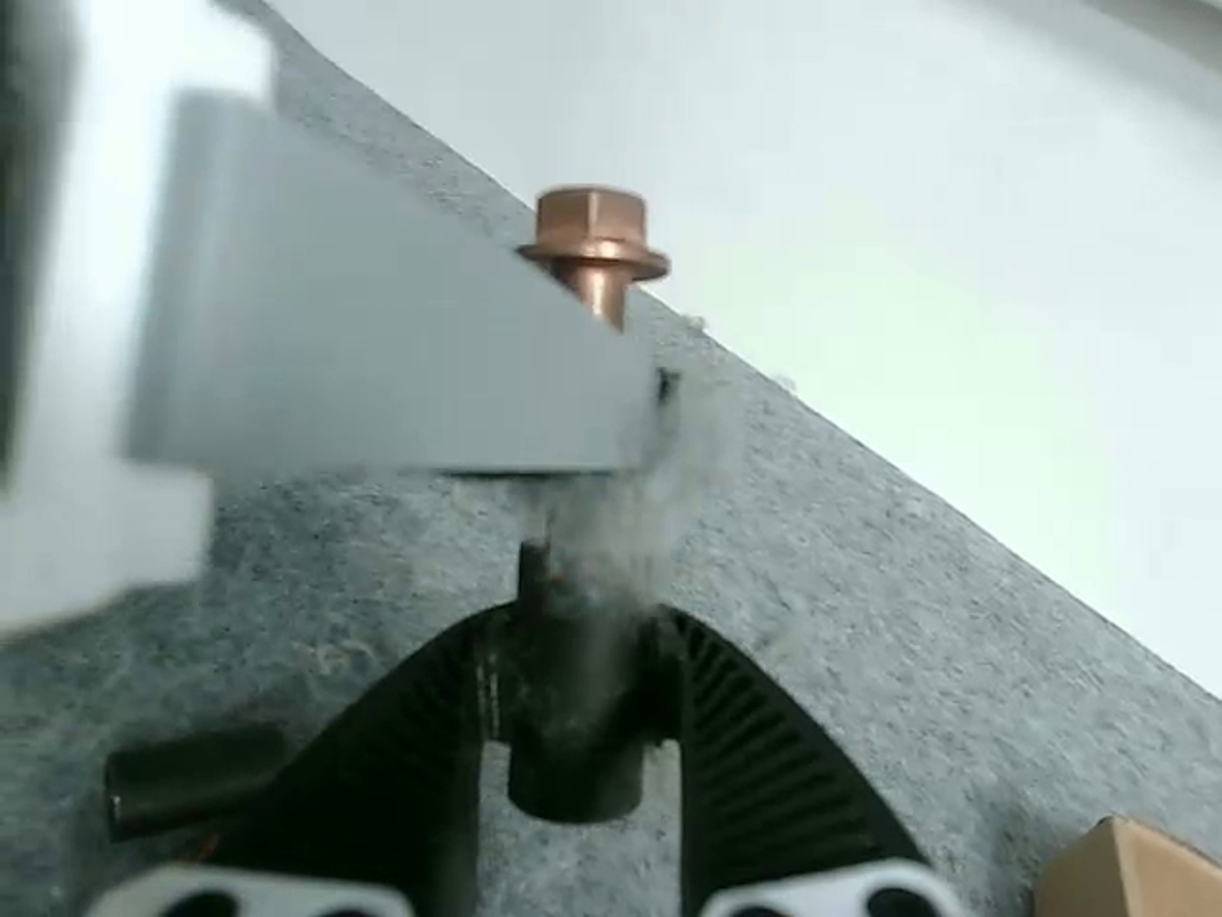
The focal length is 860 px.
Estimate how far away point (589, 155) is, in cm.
50.7
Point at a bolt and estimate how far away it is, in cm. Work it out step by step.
Position in the image: (596, 230)
Opposite edges: (542, 195), (648, 280)
Size in the image = √((648 - 542)² + (280 - 195)²) = 136 px
True size ≈ 1.7 cm
Depth = focal length × true size / size in the image = 860 × 1.7 / 136 = 10.8 cm
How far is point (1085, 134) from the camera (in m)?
0.373
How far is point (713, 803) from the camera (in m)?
0.088
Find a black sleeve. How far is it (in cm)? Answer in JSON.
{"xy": [575, 717], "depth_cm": 10.8}
